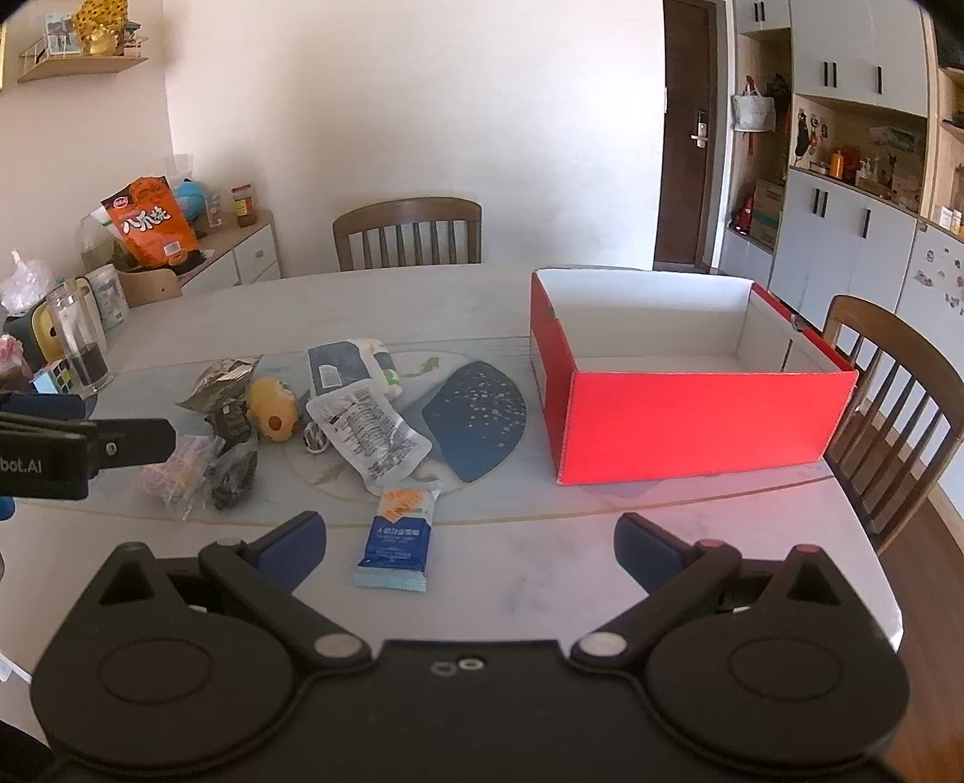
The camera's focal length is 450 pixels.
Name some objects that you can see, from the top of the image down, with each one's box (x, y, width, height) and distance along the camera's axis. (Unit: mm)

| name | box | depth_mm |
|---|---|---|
| brown door | [655, 0, 62, 265] | 2004 |
| white handbag | [733, 77, 44, 56] | 1764 |
| orange snack bag | [102, 177, 97, 91] | 728 |
| wooden chair | [333, 197, 149, 74] | 1231 |
| red cardboard box | [531, 269, 326, 216] | 282 |
| wooden chair | [118, 269, 64, 39] | 798 |
| silver plastic packet | [177, 357, 83, 59] | 447 |
| yellow plush toy | [248, 376, 50, 66] | 392 |
| white plastic packet | [307, 379, 125, 117] | 380 |
| clear plastic bag | [201, 433, 57, 78] | 340 |
| clear plastic bag | [137, 434, 87, 85] | 346 |
| blue snack packet | [352, 481, 88, 111] | 289 |

